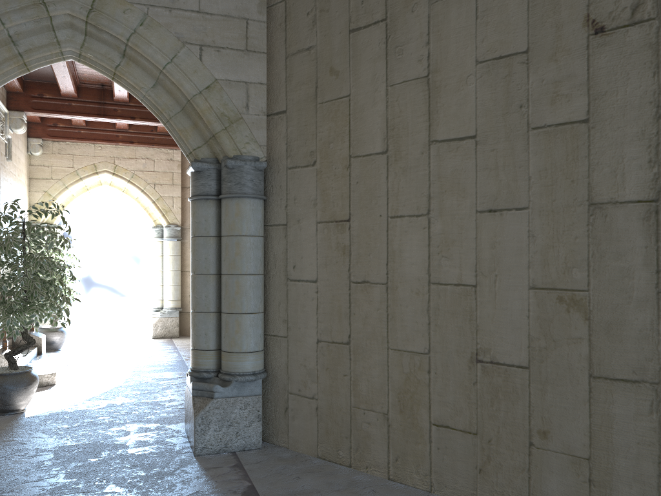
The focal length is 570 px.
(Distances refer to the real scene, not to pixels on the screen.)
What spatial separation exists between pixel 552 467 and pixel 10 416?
3.75 m

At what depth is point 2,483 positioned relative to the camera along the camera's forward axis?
2905 millimetres

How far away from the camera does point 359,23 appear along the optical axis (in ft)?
10.1

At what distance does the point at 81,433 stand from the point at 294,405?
150 centimetres

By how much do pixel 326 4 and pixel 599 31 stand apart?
155 cm

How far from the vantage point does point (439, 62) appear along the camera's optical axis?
8.99ft

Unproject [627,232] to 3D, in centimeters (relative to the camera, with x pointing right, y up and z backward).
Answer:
(114, 16, -219)

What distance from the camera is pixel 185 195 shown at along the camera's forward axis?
916cm

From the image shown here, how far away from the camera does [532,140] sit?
2.44m

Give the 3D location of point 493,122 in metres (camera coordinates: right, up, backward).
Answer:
(0.73, 0.68, -2.56)

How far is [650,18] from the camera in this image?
2133mm

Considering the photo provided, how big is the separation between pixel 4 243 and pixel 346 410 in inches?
123

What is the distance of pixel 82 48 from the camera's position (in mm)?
3263

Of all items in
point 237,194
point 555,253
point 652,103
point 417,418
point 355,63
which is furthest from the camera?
point 237,194

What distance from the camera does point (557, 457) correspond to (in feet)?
7.80

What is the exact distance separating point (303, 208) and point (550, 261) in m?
1.49

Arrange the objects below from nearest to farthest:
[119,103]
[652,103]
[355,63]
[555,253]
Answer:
[652,103], [555,253], [355,63], [119,103]

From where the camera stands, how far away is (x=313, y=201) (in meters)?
3.31

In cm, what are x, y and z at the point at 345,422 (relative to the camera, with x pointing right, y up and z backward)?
(8, -82, -316)

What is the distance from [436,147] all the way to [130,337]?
741cm

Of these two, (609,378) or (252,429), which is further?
(252,429)

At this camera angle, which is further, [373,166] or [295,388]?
[295,388]

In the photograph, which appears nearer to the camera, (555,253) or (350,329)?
(555,253)
